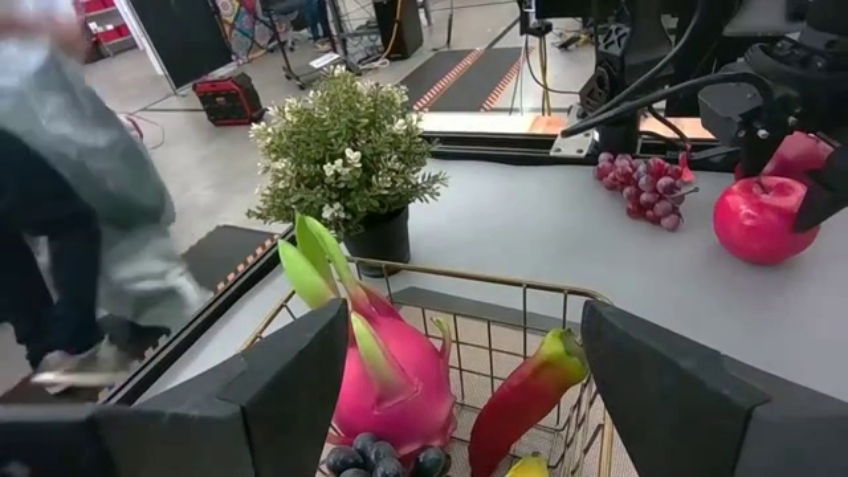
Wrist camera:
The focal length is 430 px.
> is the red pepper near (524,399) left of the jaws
No.
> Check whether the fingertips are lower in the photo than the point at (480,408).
No.
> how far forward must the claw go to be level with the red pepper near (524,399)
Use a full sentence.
Looking down the gripper's axis, the fingertips are behind the red pepper near (524,399) by 11.9 cm.
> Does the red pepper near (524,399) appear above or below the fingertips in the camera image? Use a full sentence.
In the camera image, the red pepper near (524,399) is below the fingertips.
